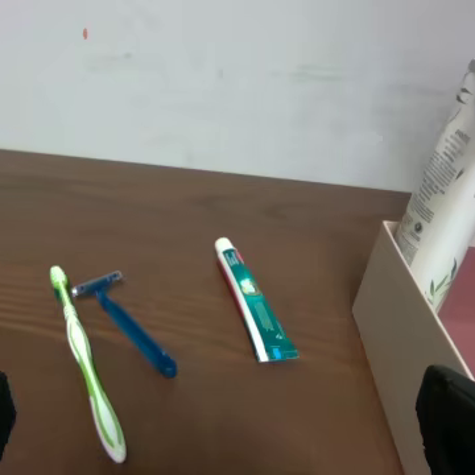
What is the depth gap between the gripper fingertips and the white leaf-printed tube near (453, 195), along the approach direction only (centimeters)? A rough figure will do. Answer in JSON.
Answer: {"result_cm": 18}
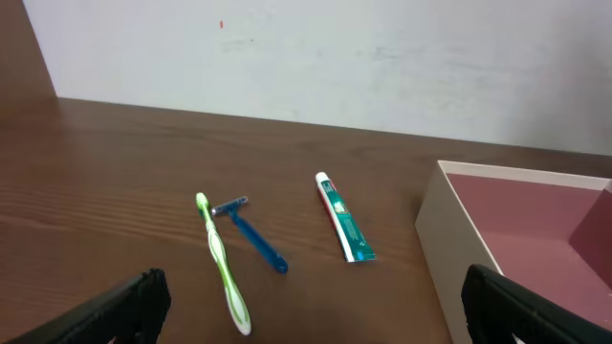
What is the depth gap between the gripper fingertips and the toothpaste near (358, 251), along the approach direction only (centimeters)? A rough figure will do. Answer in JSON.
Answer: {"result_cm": 18}
